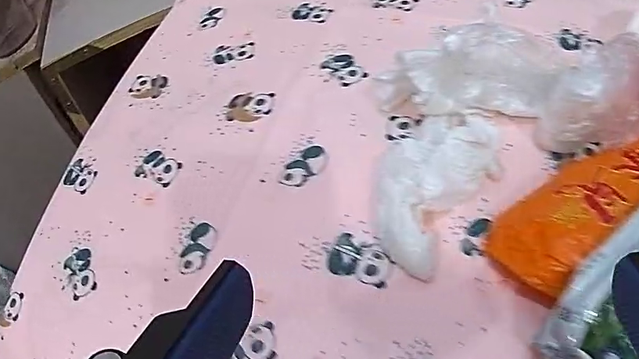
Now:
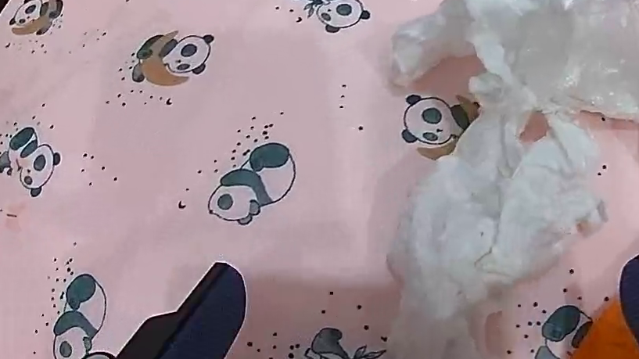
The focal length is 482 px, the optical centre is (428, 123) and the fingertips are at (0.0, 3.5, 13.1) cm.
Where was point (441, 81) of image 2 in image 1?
[410, 106]
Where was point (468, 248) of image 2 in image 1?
[412, 182]
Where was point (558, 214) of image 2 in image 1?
[466, 163]
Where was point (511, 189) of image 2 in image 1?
[437, 149]
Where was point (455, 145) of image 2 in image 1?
[411, 134]
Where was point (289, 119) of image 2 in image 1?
[322, 133]
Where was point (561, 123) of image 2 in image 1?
[472, 118]
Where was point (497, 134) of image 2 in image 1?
[433, 126]
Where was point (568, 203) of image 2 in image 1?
[473, 157]
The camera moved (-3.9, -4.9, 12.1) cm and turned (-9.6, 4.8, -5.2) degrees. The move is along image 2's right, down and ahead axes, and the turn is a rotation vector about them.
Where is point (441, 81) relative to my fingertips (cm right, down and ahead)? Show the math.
Same point in image 1: (410, 106)
Lens distortion: small
Corrected for the turn = (410, 106) rotated by (9.6, -4.8, 5.2) degrees = (374, 20)
Shift in x = 374 - 441 = -67 px
Pixels from centre = 374 - 428 = -54 px
Depth = (focal length · move right - pixels from centre · move ahead) / shift = (482 · (-3.9) - (-54) · 12.1) / (-67) = (-1879.8 - (-653.4)) / (-67) = -1226.4 / (-67) = 18.3 cm
Right of the camera = (x - centre x) · depth / focal length = (441 - 428) · 18.3 / 482 = 0.5 cm
Down from the camera = (y - centre y) · depth / focal length = (81 - 123) · 18.3 / 482 = -1.6 cm
From the fingertips = (right, down, depth) - fingertips = (0.5, -1.6, 18.3) - (0.0, 3.5, 13.1) = (0.5, -5.1, 5.2) cm
Between the fingers? no
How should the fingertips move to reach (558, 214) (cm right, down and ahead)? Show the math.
Same point in image 1: (466, 163)
Lens distortion: small
Corrected for the turn = (466, 163) rotated by (9.6, -4.8, 5.2) degrees = (425, 84)
Shift in x = 425 - 558 = -133 px
Pixels from centre = 425 - 428 = -3 px
Depth = (focal length · move right - pixels from centre · move ahead) / shift = (482 · (-3.9) - (-3) · 12.1) / (-133) = (-1879.8 - (-36.3)) / (-133) = -1843.5 / (-133) = 13.9 cm
Right of the camera = (x - centre x) · depth / focal length = (558 - 428) · 13.9 / 482 = 3.7 cm
Down from the camera = (y - centre y) · depth / focal length = (214 - 123) · 13.9 / 482 = 2.6 cm
From the fingertips = (right, down, depth) - fingertips = (3.7, 2.6, 13.9) - (0.0, 3.5, 13.1) = (3.7, -0.9, 0.8) cm
Between the fingers? maybe
